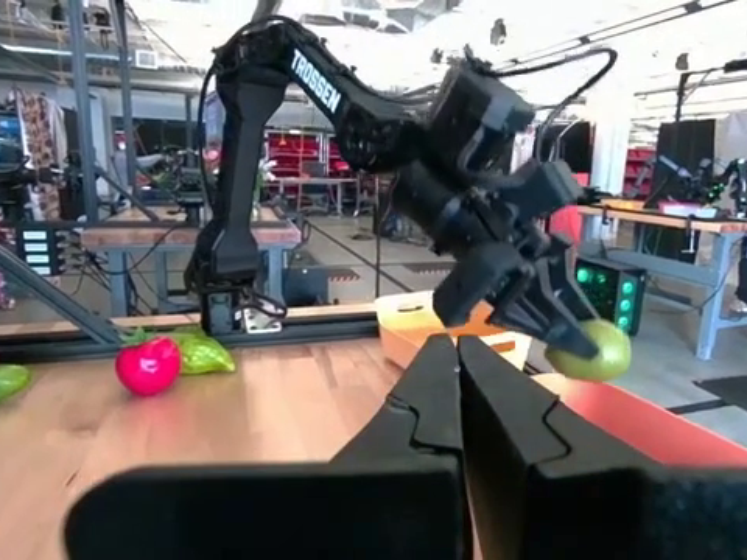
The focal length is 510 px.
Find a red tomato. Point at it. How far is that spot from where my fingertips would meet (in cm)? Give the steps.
Where the fingertips would meet: at (450, 365), depth ≈ 10.9 cm
Red tomato: at (148, 363), depth ≈ 56.1 cm
Forward = object depth − fingertip depth = 56.1 − 10.9 = 45.2 cm
Right of the fingertips ≈ -29.3 cm
Down from the fingertips ≈ 7.6 cm
Distance = √(forward² + right² + down²) = √(45.2² + (-29.3)² + 7.6²) = 54.4 cm
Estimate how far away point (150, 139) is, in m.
4.229
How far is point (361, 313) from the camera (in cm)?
84.6
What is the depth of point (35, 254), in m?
1.979
